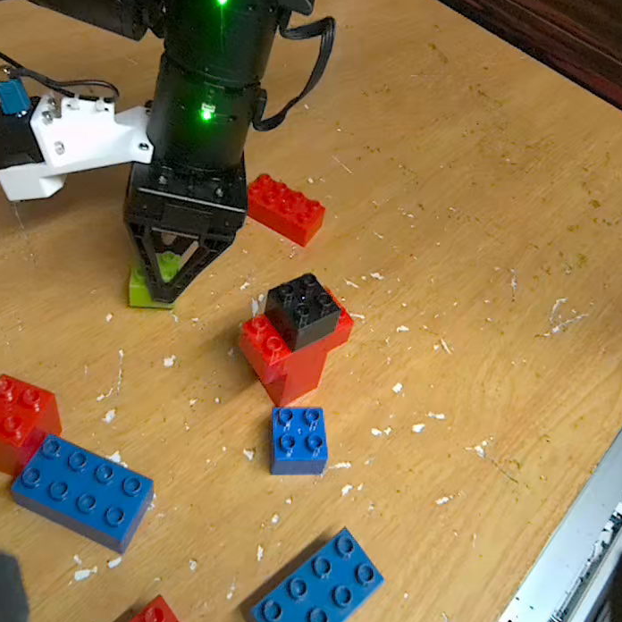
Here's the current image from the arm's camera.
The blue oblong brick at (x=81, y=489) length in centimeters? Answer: around 7 centimeters
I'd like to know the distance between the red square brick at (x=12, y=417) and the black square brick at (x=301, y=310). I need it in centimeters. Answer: around 16 centimeters
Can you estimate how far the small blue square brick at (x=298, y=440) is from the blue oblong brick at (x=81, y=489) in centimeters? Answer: around 12 centimeters
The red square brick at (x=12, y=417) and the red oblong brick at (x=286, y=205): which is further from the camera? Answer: the red oblong brick
